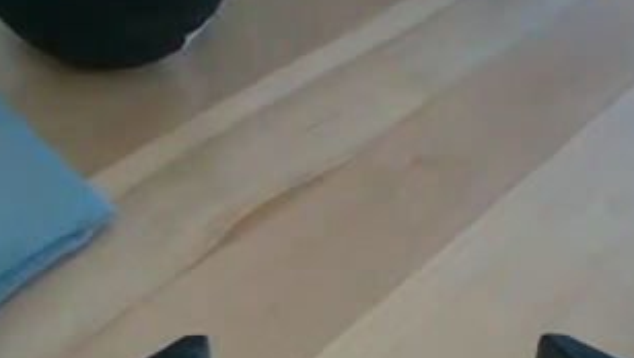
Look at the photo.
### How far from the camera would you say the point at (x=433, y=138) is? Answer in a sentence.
The distance from the camera to the point at (x=433, y=138) comes out to 27.7 cm.

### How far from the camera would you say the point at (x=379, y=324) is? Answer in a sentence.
The distance from the camera to the point at (x=379, y=324) comes out to 22.5 cm.

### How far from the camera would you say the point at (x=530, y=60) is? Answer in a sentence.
The distance from the camera to the point at (x=530, y=60) comes out to 31.6 cm.

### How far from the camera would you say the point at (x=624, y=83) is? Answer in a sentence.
The distance from the camera to the point at (x=624, y=83) comes out to 32.2 cm.

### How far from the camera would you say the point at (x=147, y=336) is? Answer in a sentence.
The distance from the camera to the point at (x=147, y=336) comes out to 20.5 cm.

